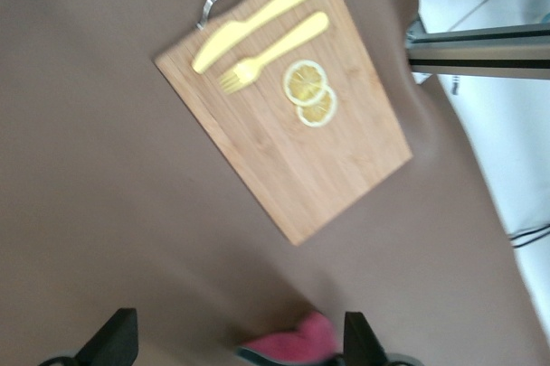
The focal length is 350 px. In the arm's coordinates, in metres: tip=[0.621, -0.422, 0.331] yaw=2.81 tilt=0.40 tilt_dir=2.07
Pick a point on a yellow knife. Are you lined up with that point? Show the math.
Yellow knife: at (231, 32)
Spot straight below the gripper: (179, 162)
Error right in the picture ≈ 0.074 m
Error up in the picture ≈ 0.158 m
Picture right, in the arm's axes = (cos(yaw), sin(yaw)) = (cos(2.81), sin(2.81)) = (-0.946, 0.326)
Picture up, in the arm's axes = (-sin(yaw), cos(yaw)) = (-0.326, -0.946)
Move = error right × picture right + error up × picture up = 0.074 × (-0.946, 0.326) + 0.158 × (-0.326, -0.946) = (-0.122, -0.125) m
New position = tip + move = (0.621, -0.422) + (-0.122, -0.125) = (0.499, -0.547) m
Length of the move = √((-0.122)² + (-0.125)²) = 0.175 m
Lined up (within 0.02 m)? 0.175 ≥ 0.02, so no
